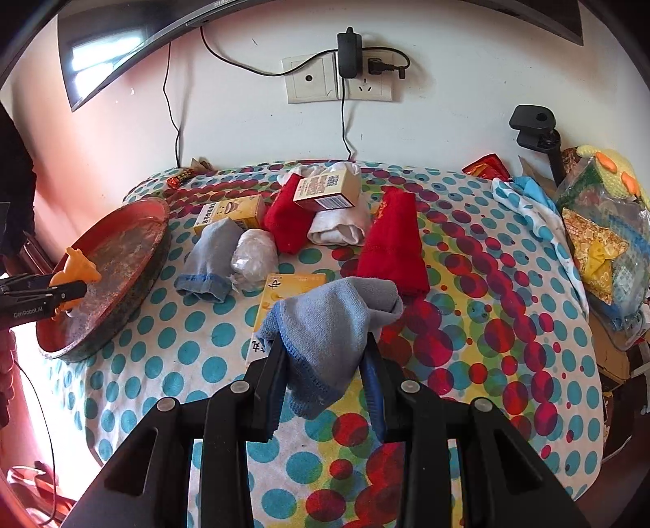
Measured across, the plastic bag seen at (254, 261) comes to 5 centimetres.
